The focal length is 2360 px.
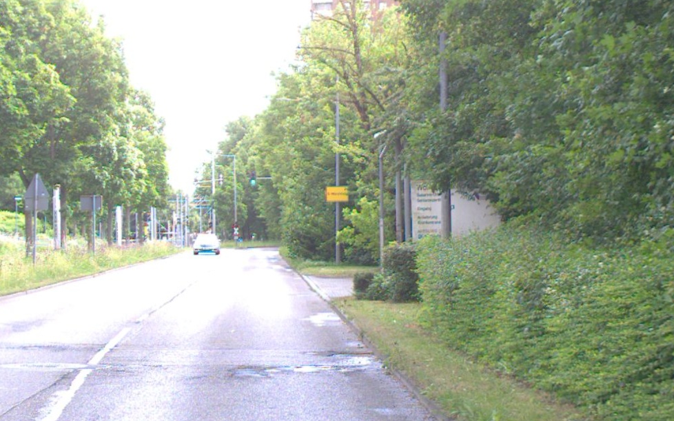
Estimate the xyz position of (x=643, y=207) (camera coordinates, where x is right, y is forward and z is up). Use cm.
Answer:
(240, 1865, 2)

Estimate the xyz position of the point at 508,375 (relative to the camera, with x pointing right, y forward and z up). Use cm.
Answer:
(164, 2276, -158)

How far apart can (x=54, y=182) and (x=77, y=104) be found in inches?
492

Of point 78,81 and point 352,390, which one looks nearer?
point 352,390

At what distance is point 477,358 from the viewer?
2589cm

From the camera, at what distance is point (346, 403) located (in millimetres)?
21609

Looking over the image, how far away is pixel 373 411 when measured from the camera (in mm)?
20737

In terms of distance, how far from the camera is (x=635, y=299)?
1522cm

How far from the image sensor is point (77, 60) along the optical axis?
240 ft

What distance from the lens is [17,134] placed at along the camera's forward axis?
6254cm

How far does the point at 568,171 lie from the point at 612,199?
3958 mm

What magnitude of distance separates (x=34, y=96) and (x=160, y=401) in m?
41.5

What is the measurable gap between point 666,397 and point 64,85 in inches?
1946

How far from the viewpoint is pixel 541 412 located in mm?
17980

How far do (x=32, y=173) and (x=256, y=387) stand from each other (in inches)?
2049

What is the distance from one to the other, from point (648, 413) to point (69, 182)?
60469 millimetres

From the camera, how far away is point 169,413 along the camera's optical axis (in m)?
20.1

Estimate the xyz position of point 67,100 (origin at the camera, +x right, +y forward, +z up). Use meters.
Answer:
(-7.37, 64.42, 3.00)

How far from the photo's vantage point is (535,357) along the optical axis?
22.0 metres
